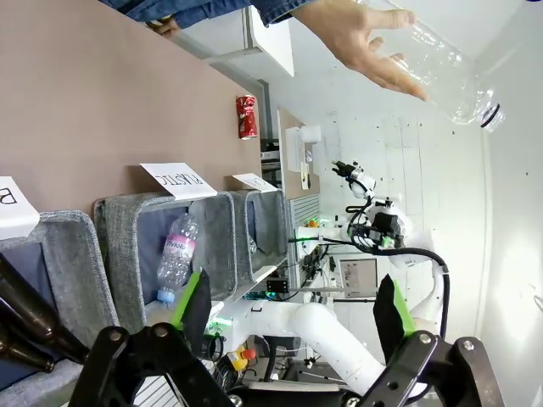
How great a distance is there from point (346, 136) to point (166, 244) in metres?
2.242

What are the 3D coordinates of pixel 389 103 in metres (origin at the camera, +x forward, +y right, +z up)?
(2.330, 0.940, 0.967)

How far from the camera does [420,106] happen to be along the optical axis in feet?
7.369

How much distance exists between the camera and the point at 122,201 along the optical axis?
0.363 metres

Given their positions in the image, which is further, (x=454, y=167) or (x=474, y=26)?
(x=454, y=167)

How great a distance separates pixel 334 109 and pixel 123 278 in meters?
2.461

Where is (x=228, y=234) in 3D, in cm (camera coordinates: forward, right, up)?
(60.9, -9.9, -3.1)

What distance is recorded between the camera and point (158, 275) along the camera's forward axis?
491 millimetres

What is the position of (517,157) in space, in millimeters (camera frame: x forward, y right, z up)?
(1641, 1664, 431)

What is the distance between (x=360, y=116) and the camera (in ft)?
7.947

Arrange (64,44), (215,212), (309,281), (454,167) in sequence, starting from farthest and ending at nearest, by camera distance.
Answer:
(454,167)
(309,281)
(215,212)
(64,44)

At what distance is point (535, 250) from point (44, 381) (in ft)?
7.560

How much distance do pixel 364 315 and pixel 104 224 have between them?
8.650 feet

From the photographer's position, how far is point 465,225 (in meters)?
2.227

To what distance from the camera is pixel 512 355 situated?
165.9cm

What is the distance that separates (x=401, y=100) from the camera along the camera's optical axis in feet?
7.522

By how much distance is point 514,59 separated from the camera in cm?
140.1

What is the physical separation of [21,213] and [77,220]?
0.070 m

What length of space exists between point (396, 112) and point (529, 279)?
1668mm

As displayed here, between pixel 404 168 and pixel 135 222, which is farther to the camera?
pixel 404 168

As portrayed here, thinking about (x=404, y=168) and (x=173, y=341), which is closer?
(x=173, y=341)

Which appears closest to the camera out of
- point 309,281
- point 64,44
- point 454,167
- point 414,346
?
point 414,346

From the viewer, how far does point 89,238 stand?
0.290 m
